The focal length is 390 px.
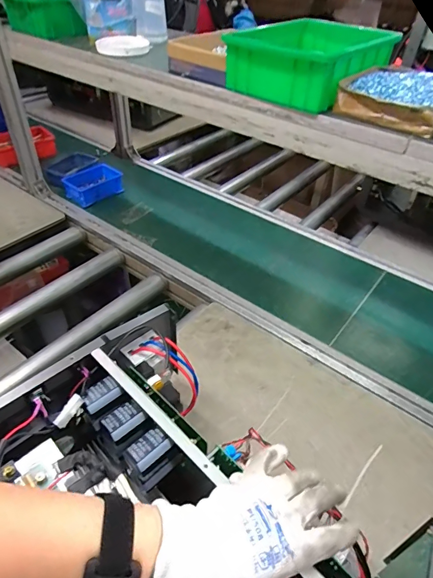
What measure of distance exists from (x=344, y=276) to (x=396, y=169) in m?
0.436

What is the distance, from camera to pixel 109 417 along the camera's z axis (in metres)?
0.422

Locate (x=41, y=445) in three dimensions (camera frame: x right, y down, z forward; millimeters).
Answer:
(-193, 172, 431)

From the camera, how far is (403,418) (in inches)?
25.30

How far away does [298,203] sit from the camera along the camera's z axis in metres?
1.701

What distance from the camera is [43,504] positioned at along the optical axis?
0.844 ft

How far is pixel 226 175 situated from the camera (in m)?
1.741

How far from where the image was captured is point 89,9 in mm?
803

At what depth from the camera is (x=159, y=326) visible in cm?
57.1

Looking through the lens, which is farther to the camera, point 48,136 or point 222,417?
point 48,136

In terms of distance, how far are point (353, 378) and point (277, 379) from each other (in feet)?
0.455

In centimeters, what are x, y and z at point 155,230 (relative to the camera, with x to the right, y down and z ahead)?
(-15.9, -15.2, 102.2)

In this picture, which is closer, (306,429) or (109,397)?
(109,397)

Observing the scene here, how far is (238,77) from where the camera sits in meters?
0.593

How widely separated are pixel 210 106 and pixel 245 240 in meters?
0.379

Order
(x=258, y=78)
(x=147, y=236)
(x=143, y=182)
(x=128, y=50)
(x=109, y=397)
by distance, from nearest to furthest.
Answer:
(x=109, y=397) → (x=258, y=78) → (x=128, y=50) → (x=147, y=236) → (x=143, y=182)

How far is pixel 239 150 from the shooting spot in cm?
147.2

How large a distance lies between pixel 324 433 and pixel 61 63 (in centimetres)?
88.2

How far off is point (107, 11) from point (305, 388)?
2.779 feet

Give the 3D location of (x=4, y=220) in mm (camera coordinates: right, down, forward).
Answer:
(-565, -182, 1044)

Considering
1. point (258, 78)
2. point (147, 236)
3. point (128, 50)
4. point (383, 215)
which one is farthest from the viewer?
point (383, 215)

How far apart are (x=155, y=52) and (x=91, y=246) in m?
0.499

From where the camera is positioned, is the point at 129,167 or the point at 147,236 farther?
the point at 129,167
